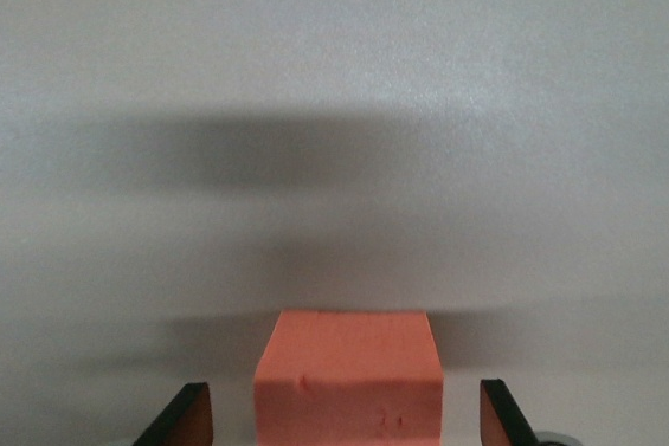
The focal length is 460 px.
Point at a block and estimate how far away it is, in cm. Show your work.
Location: (347, 408)
Endpoints: (255, 409), (442, 409)
Apparent size = 442 - 255 = 187 px
Physical size: about 6.0 cm
Depth = focal length * physical size / apparent size = 460 * 6.0 / 187 = 14.8 cm
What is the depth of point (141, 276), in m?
0.19
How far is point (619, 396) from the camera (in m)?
0.21
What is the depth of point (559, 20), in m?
0.18
